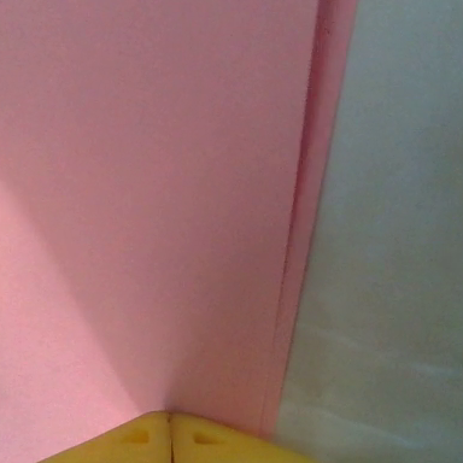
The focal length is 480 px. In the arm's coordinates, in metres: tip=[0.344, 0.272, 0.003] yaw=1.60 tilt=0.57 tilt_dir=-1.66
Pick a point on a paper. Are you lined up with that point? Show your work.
Paper: pixel (112, 181)
Going straight down, the gripper lands at: (175, 437)
Gap right in the picture ≈ -0.011 m
Gap up in the picture ≈ 0.050 m
Picture right, in the arm's axes = (cos(yaw), sin(yaw)) = (cos(1.60), sin(1.60)) = (-0.029, 1.000)
Picture up, in the arm's axes = (-sin(yaw), cos(yaw)) = (-1.000, -0.029)
Move = gap right · picture right + gap up · picture up = -0.011 · (-0.029, 1.000) + 0.050 · (-1.000, -0.029) = (-0.050, -0.012) m
Target = tip + move = (0.344, 0.272) + (-0.050, -0.012) = (0.294, 0.260) m
Distance to move = √((-0.050)² + (-0.012)²) = 0.051 m
Lined up (within 0.02 m)? 0.051 ≥ 0.02, so no
